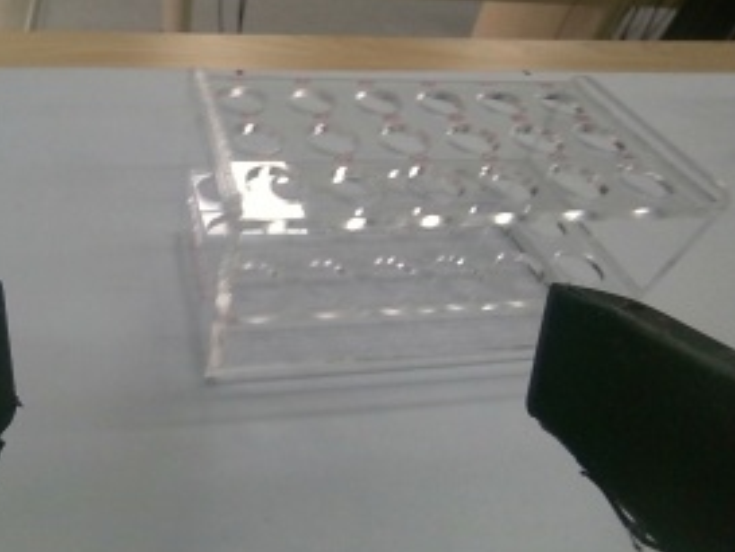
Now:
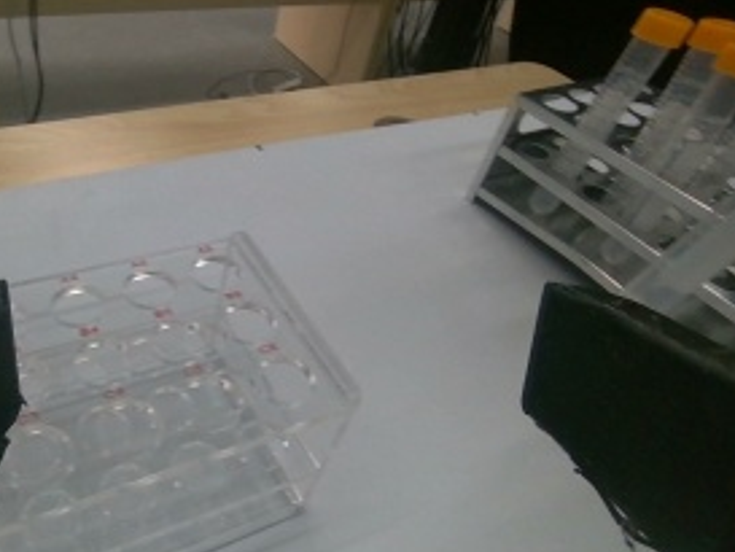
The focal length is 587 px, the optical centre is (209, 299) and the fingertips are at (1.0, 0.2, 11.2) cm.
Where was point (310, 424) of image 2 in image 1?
[655, 215]
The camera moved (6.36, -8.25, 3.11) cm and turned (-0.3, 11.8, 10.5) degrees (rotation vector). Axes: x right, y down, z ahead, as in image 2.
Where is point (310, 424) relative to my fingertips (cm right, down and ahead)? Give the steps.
Match in image 1: (655, 215)
Lens distortion: small
With the camera's turn undone = (655, 215) rotated by (0.3, -11.8, -10.5) degrees = (470, 161)
Shift in y = 161 - 424 = -263 px
Pixels from centre = 161 - 299 = -138 px
Depth = (focal length · move down - pixels from centre · move ahead) / shift = (587 · (-8.25) - (-138) · 3.11) / (-263) = (-4842.75 - (-429.18)) / (-263) = -4413.57 / (-263) = 16.8 cm
Right of the camera = (x - centre x) · depth / focal length = (310 - 209) · 16.8 / 587 = 2.9 cm
Down from the camera = (y - centre y) · depth / focal length = (424 - 299) · 16.8 / 587 = 3.6 cm
From the fingertips = (right, down, depth) - fingertips = (2.9, 3.6, 16.8) - (1.0, 0.2, 11.2) = (1.9, 3.4, 5.6) cm
Would closing now pinch that exact spot? no
